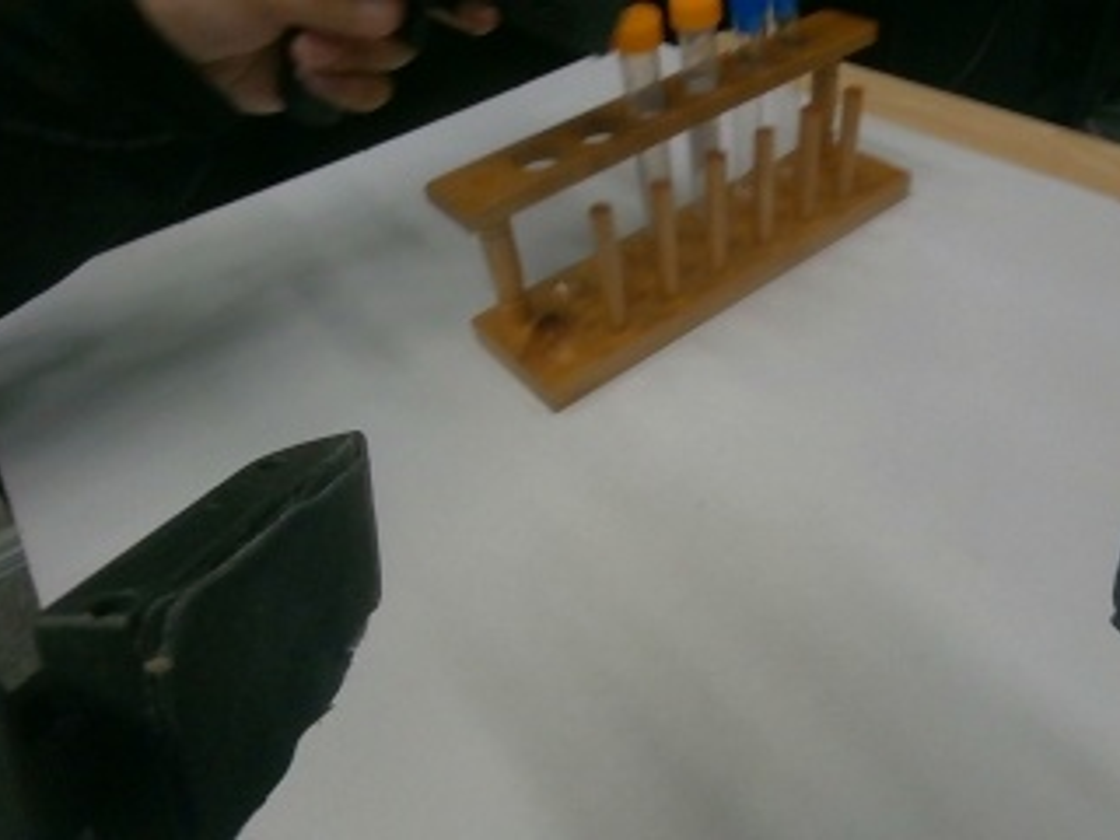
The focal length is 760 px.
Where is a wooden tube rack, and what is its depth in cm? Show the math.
Location: (579, 323)
Edge pixels: (498, 292), (855, 137)
Size in pixels = √((855 - 498)² + (292 - 137)²) = 389 px
Real size ≈ 19.1 cm
Distance = focal length × real size / size in pixels = 760 × 19.1 / 389 = 37.3 cm
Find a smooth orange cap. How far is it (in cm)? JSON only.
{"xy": [638, 36], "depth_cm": 29.9}
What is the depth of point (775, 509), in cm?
28.1
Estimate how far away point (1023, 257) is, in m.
0.38
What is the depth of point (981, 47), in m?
1.42
